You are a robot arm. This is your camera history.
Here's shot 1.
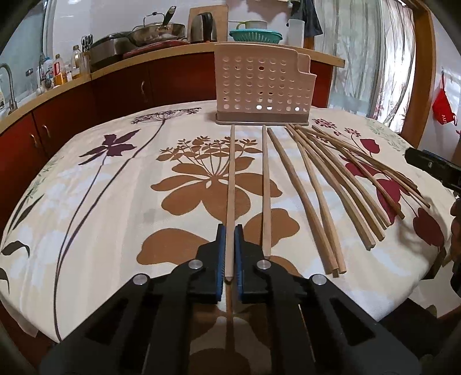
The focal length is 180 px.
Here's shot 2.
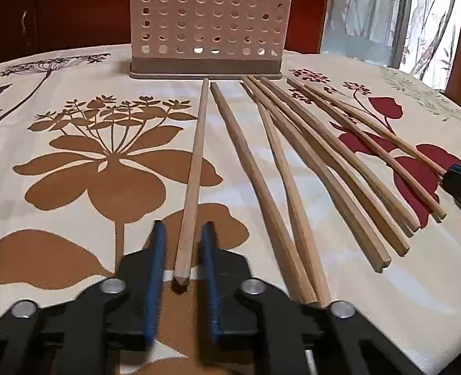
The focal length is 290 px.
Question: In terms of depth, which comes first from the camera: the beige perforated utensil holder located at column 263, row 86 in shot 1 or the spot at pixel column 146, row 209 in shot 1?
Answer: The spot at pixel column 146, row 209 in shot 1.

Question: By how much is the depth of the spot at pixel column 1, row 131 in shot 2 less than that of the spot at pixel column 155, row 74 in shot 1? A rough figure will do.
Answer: 15 in.

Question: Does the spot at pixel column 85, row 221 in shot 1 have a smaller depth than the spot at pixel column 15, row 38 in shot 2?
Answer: Yep.

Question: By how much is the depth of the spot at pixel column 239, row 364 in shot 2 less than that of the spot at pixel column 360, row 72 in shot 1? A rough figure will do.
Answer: 34 in.

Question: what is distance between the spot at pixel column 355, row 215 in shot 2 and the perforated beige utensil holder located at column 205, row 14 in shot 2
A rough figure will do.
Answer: 9 in.

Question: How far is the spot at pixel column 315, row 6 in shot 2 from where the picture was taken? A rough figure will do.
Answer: 23 in.

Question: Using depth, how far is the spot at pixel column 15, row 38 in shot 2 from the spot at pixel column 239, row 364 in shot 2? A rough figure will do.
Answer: 34 in.

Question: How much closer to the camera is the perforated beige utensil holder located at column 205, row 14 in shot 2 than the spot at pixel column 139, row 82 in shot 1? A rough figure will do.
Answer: 13 in.

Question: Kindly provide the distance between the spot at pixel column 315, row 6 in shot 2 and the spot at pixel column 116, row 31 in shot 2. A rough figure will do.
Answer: 19 in.

